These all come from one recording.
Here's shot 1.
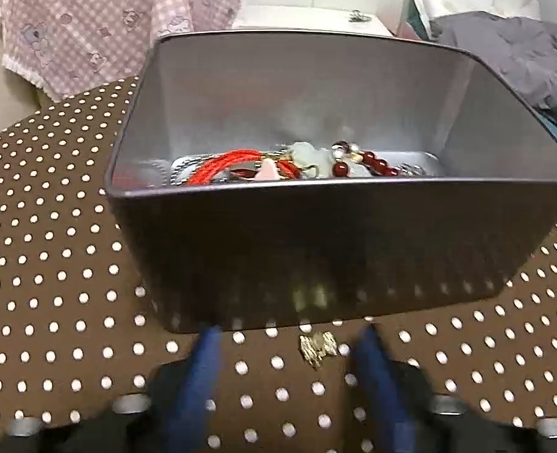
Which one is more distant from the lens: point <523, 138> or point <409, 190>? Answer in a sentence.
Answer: Given point <523, 138> and point <409, 190>, the farther one from the lens is point <523, 138>.
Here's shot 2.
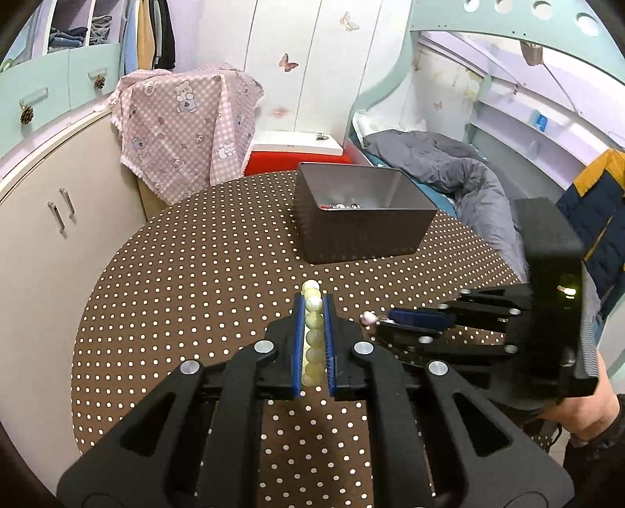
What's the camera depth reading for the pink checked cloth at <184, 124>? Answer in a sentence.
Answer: The pink checked cloth at <184, 124> has a depth from the camera of 74.2 centimeters.
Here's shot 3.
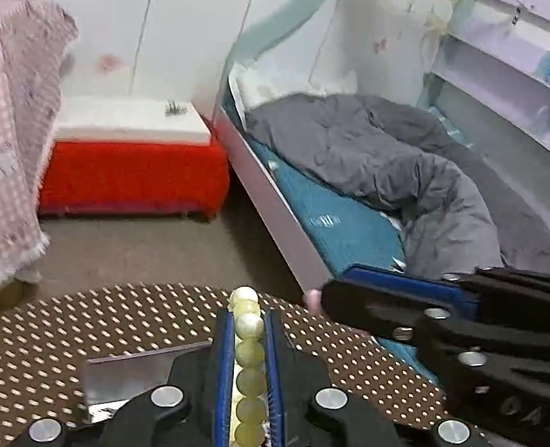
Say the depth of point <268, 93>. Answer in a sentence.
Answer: Measured from the camera, point <268, 93> is 150.4 centimeters away.
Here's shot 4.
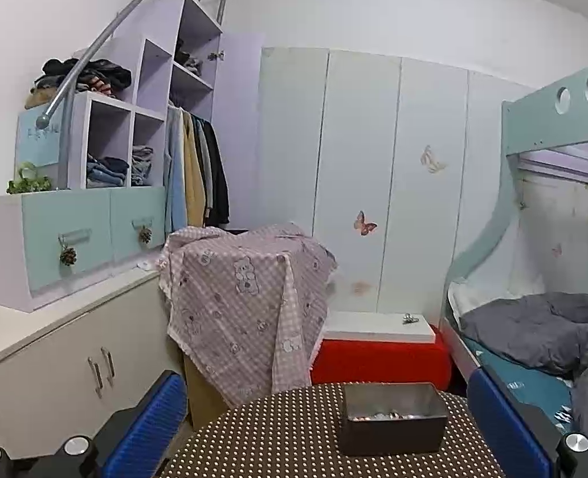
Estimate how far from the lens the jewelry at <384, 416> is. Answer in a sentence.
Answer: The distance from the camera to the jewelry at <384, 416> comes out to 40.3 centimeters.
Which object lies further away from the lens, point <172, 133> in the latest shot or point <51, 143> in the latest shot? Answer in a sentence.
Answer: Ranking point <172, 133> in the latest shot and point <51, 143> in the latest shot by depth, the farther comes out as point <172, 133> in the latest shot.
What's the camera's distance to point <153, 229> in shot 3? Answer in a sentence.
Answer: The distance from the camera to point <153, 229> in shot 3 comes out to 146.0 centimeters.
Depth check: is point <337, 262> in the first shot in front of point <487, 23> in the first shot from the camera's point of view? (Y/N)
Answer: Y
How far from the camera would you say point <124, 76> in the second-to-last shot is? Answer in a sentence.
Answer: The z-distance from the camera to point <124, 76> in the second-to-last shot is 140.1 centimeters.
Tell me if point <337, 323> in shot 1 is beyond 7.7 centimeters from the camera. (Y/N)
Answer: Y
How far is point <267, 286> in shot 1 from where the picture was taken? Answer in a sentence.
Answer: The distance from the camera to point <267, 286> in shot 1 comes out to 10.4 centimeters.
